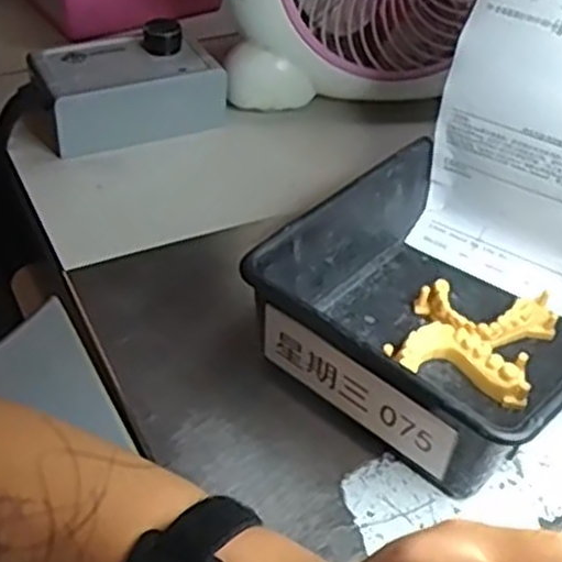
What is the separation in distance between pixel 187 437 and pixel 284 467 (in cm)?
5.1

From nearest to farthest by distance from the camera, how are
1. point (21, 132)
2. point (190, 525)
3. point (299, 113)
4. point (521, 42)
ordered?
1. point (190, 525)
2. point (521, 42)
3. point (21, 132)
4. point (299, 113)

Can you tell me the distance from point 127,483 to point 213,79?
36.9 centimetres

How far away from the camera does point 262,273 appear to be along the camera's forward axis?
41.3 cm

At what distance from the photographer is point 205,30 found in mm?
764

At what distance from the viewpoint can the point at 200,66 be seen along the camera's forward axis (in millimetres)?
614

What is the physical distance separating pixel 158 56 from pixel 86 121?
8.0 cm

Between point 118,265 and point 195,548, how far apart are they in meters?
0.246

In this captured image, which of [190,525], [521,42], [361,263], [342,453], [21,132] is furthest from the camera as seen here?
[21,132]

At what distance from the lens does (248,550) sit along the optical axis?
298 mm

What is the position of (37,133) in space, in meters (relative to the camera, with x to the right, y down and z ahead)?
(-0.174, -0.105, 0.571)

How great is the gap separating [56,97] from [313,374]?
11.12 inches

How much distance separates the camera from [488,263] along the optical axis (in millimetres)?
513

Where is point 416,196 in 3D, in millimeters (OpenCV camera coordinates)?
(85, -53, 522)

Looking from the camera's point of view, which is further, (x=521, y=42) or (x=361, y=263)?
(x=361, y=263)

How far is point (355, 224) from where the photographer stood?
1.569ft

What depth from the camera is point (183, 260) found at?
506 mm

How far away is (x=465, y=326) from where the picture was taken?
0.453 meters

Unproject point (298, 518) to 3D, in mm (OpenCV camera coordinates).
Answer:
(8, 111, 377)

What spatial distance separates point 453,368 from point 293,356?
94 millimetres

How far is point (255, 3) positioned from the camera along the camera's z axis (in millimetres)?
598

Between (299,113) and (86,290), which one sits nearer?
(86,290)
